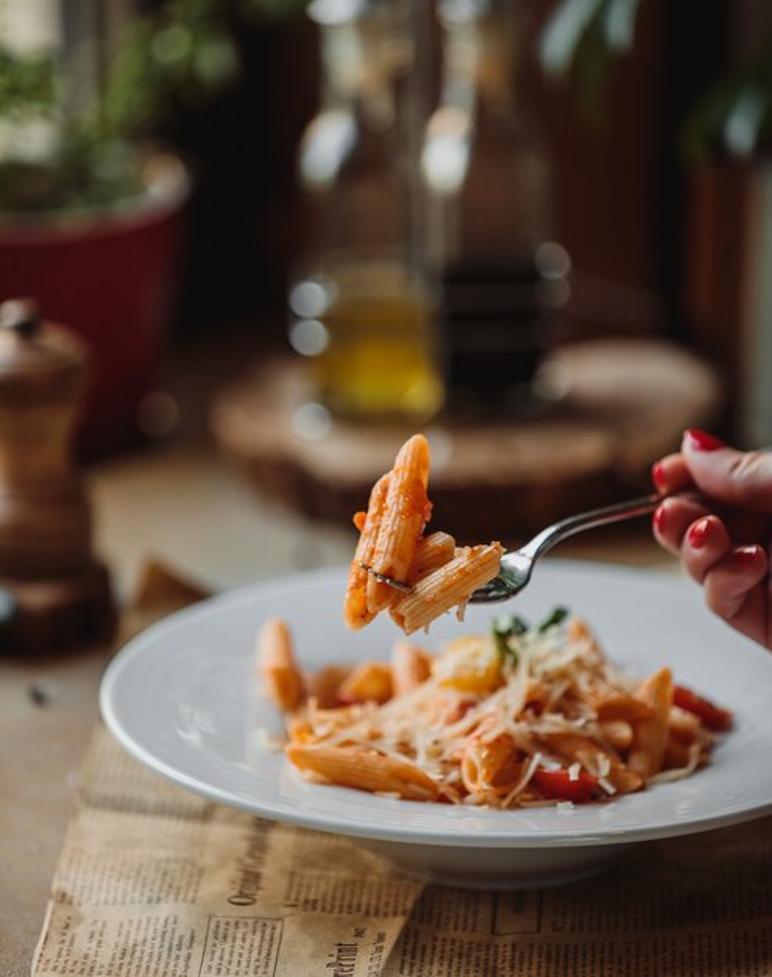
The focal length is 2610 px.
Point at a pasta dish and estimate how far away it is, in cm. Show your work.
Position in the image: (492, 717)
Opposite edges: (276, 703), (725, 726)
Span in pixels = sqrt((725 - 276)^2 + (726 - 703)^2) = 450 px
Real span: about 16.6 cm
Distance from the camera = focal length * real span / span in pixels = 2610 * 16.6 / 450 = 96.3 cm
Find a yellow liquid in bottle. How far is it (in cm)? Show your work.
Position in the image: (378, 347)
Opposite edges: (364, 264), (390, 415)
Span in pixels = sqrt((390 - 364)^2 + (415 - 264)^2) = 153 px
Real span: about 8.6 cm
Distance from the camera = focal length * real span / span in pixels = 2610 * 8.6 / 153 = 146.7 cm
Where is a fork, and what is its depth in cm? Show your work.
Position in the image: (540, 545)
Opposite edges: (403, 592), (662, 498)
Span in pixels = sqrt((662 - 403)^2 + (592 - 498)^2) = 276 px
Real span: about 10.1 cm
Distance from the camera = focal length * real span / span in pixels = 2610 * 10.1 / 276 = 95.5 cm
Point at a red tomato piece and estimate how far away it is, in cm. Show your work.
Position in the image: (702, 709)
Opposite edges: (672, 690), (729, 726)
Span in pixels = sqrt((729 - 672)^2 + (726 - 690)^2) = 67 px
Real span: about 2.5 cm
Distance from the camera = focal length * real span / span in pixels = 2610 * 2.5 / 67 = 97.4 cm
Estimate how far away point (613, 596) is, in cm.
110.0
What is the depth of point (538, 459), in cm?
137.4
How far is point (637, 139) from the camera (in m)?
1.713
